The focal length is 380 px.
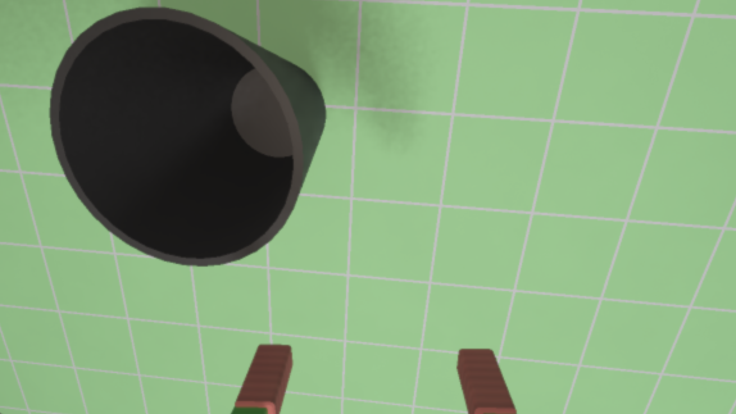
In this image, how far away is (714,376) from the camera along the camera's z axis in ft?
0.83

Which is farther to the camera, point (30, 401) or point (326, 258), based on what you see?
point (30, 401)

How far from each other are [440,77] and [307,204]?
10.5cm

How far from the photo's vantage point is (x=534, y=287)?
0.785 ft

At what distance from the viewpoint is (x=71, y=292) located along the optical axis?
0.882 ft

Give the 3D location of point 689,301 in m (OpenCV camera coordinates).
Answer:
(0.197, 0.058, 0.235)

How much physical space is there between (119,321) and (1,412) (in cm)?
16.6

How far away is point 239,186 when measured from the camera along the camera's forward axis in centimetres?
17.9

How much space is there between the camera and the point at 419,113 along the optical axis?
207 mm

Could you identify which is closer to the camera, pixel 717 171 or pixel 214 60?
pixel 214 60

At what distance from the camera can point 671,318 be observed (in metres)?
0.24

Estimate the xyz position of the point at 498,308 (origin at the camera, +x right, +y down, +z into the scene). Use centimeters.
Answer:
(8.4, 6.6, 24.7)

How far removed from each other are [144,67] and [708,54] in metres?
0.25

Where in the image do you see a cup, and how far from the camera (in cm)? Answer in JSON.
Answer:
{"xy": [184, 133], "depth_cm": 17.2}

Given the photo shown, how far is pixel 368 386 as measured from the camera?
0.28 meters

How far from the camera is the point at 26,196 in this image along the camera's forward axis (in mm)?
244
